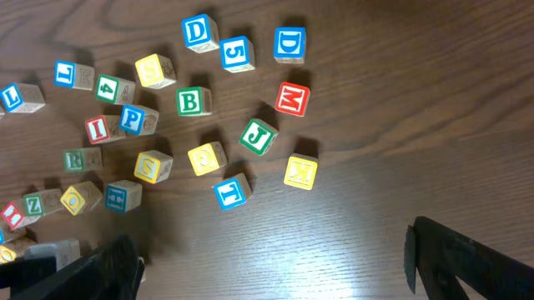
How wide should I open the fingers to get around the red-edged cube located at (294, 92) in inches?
About 1.2 in across.
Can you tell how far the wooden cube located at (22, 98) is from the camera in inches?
That's 13.8 in.
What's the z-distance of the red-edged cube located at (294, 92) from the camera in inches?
The red-edged cube located at (294, 92) sits about 10.8 in away.
